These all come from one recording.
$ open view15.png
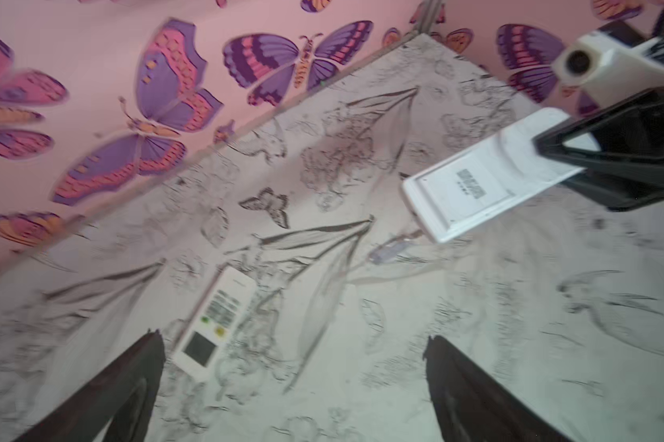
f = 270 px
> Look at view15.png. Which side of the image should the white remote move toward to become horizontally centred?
right
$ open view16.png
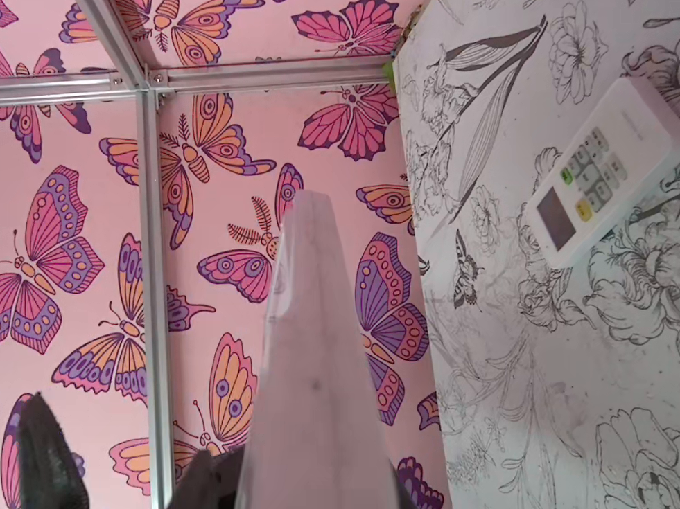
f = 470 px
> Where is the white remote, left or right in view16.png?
right
